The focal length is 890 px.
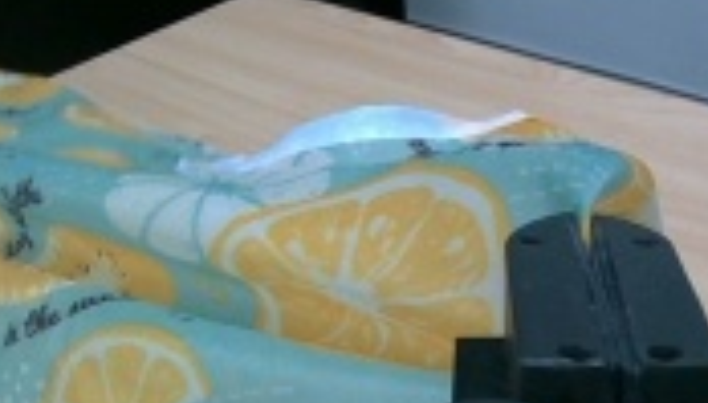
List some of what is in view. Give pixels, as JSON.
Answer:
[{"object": "cloth", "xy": [50, 335]}]

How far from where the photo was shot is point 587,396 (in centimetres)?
7.6

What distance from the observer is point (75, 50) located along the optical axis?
1289 mm

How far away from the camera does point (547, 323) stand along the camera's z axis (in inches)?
3.28

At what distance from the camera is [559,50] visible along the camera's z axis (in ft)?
5.518

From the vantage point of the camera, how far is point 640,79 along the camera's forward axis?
158.5cm
